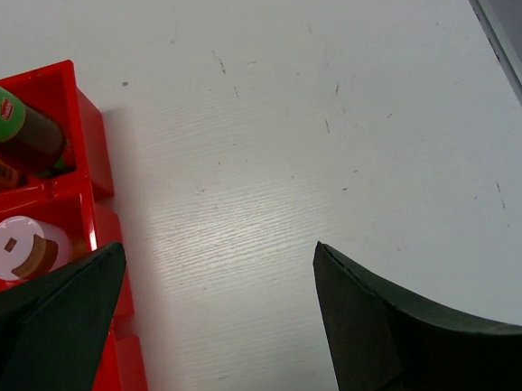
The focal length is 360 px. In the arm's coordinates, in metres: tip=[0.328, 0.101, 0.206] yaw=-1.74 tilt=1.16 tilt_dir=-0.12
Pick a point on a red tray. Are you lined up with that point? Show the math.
Red tray: pixel (63, 200)
Where the gripper would land if lowered straight down: (252, 284)
Offset right in the image ≈ -0.149 m
Offset up in the image ≈ 0.063 m
Image right, in the arm's axes = (cos(yaw), sin(yaw)) = (cos(-1.74), sin(-1.74)) = (-0.168, -0.986)
Image up, in the arm's axes = (-sin(yaw), cos(yaw)) = (0.986, -0.168)
Move = offset right · image right + offset up · image up = -0.149 · (-0.168, -0.986) + 0.063 · (0.986, -0.168) = (0.087, 0.136) m
New position = tip + move = (0.328, 0.101) + (0.087, 0.136) = (0.415, 0.237) m
Length of the move = √(0.087² + 0.136²) = 0.161 m
Lined up (within 0.02 m)? 0.161 ≥ 0.02, so no
